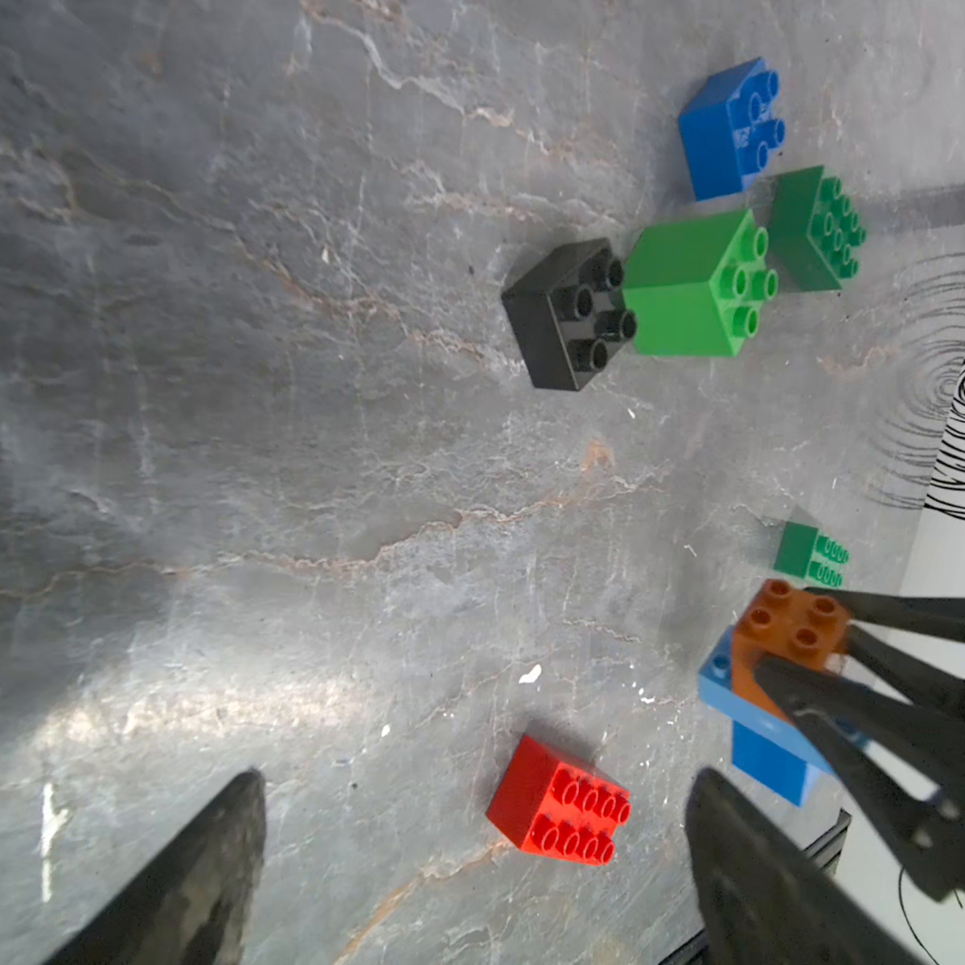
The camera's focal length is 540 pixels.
* **farther item, the green square at (700, 283) vs the orange brick at (791, 625):** The orange brick
* **the blue brick at (732, 132) est. width:** 3.7cm
* **distance between the orange brick at (791, 625) and the blue brick at (732, 132):** 17.2cm
